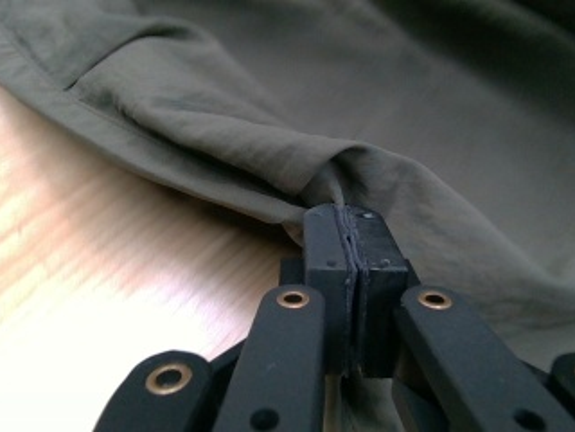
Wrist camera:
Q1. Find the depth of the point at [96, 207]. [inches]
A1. About 6.1in

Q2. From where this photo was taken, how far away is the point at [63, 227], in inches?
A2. About 5.8in

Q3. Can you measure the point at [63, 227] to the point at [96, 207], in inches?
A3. About 0.5in

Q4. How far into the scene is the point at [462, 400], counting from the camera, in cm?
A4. About 4.9cm

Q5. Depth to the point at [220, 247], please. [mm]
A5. About 151mm

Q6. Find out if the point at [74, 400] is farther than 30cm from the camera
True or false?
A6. False

